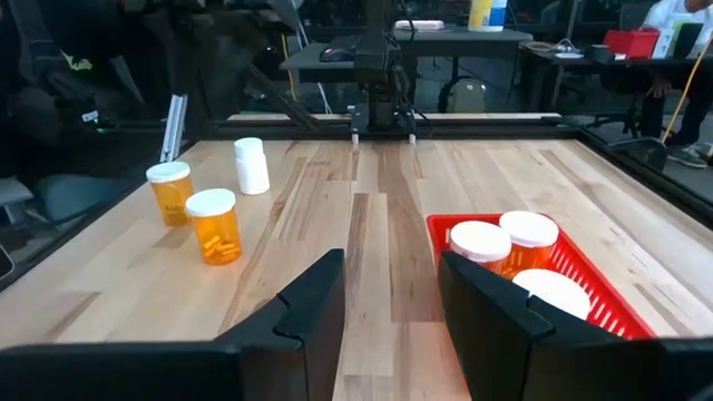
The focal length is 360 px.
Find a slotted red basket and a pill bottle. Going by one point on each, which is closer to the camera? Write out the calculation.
Slotted red basket: at (613, 315), depth ≈ 23.3 cm
Pill bottle: at (212, 204), depth ≈ 34.2 cm
Compare the depths: 23.3 < 34.2
Answer: slotted red basket
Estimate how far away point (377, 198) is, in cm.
48.4
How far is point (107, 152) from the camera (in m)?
0.727
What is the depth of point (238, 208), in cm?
46.5
